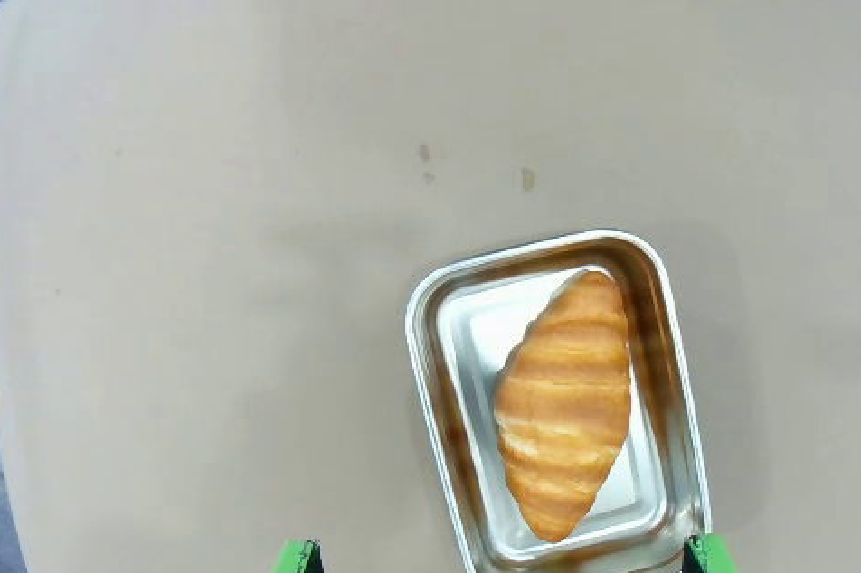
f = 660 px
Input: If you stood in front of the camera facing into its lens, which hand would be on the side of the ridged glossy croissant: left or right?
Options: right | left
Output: left
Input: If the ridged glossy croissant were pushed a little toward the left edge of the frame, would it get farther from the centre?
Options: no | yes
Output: no
